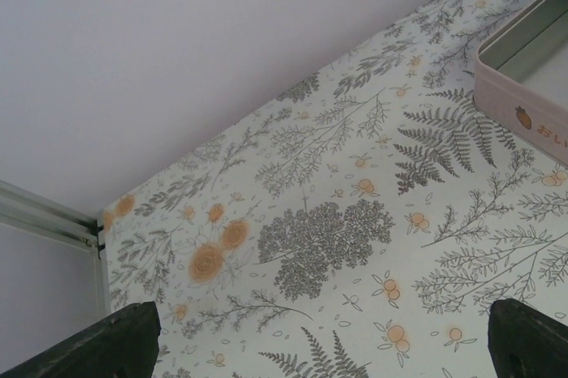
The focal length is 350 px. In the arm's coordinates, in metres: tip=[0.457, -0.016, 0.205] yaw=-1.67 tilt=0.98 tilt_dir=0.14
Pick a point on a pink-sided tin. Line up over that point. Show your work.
Pink-sided tin: at (565, 88)
Spot straight below the gripper: (412, 360)
Gap right in the image ≈ 0.163 m
Gap up in the image ≈ 0.215 m
Image right, in the arm's axes = (cos(yaw), sin(yaw)) = (cos(-1.67), sin(-1.67)) = (-0.099, -0.995)
Image up, in the arm's axes = (-sin(yaw), cos(yaw)) = (0.995, -0.099)
Move = gap right × image right + gap up × image up = 0.163 × (-0.099, -0.995) + 0.215 × (0.995, -0.099) = (0.198, -0.183) m
Target = tip + move = (0.457, -0.016) + (0.198, -0.183) = (0.655, -0.199) m
Distance to move = √(0.198² + (-0.183)²) = 0.270 m
Already lined up (within 0.02 m)? 0.270 ≥ 0.02, so no
